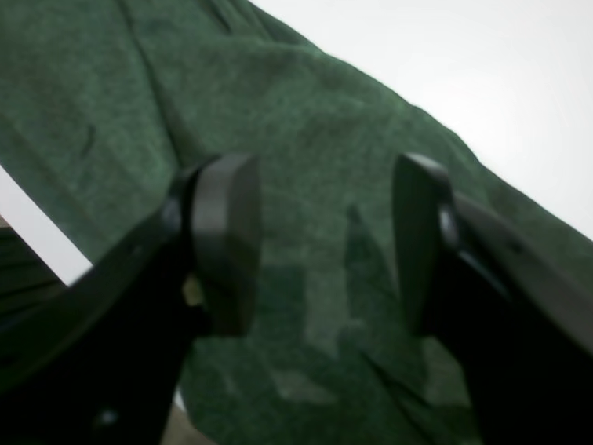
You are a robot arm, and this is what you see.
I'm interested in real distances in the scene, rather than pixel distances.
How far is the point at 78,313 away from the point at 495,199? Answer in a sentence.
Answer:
They're about 16.1 cm apart.
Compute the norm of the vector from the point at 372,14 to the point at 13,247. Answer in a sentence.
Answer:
That's roughly 33.3 cm.
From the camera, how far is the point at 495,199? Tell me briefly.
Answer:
Around 17.6 cm.
